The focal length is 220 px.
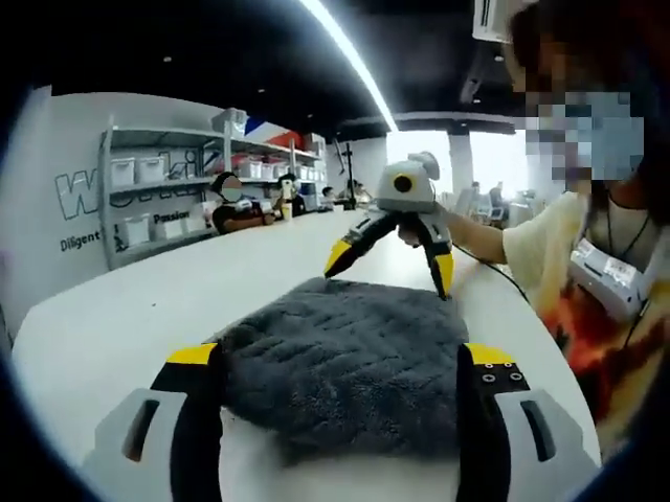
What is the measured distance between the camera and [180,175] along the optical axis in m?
2.226

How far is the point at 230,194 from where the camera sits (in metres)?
1.723

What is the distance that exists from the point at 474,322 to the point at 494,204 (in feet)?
16.783

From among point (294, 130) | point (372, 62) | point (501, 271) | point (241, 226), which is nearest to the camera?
point (501, 271)

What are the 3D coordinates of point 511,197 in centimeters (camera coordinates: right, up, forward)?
(377.8, 118.0, 366.9)

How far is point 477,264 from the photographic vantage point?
401 millimetres

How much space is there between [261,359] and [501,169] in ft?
20.120

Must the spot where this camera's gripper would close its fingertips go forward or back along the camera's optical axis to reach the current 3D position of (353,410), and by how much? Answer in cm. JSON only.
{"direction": "back", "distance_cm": 4.0}

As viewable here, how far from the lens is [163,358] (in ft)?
0.554

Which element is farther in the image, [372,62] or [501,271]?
[372,62]

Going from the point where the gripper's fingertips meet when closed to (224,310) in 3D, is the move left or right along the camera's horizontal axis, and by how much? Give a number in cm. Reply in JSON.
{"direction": "left", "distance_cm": 16.8}

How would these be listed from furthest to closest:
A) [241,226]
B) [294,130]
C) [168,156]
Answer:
[294,130] > [168,156] > [241,226]

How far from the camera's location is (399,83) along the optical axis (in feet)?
9.923

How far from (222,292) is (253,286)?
0.061 meters

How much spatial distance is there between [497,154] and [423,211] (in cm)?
598.4

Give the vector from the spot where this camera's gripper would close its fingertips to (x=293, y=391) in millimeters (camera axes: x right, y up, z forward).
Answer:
(-20, -21, -30)

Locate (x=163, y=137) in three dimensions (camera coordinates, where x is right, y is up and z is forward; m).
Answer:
(-1.873, 1.217, 1.581)

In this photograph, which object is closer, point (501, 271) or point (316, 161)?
point (501, 271)

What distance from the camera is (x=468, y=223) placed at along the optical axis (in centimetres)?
35.7

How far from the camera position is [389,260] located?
47.9 centimetres

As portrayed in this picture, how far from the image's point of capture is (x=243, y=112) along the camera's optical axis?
241.1 centimetres

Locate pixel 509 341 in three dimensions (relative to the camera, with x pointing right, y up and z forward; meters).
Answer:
(0.180, -0.095, 0.168)

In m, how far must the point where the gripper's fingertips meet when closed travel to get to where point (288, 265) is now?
0.388

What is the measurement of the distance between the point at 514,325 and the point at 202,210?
258.7 centimetres

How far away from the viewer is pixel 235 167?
2.784 meters

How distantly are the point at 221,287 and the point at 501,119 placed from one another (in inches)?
253.24

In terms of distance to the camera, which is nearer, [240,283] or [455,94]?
[240,283]
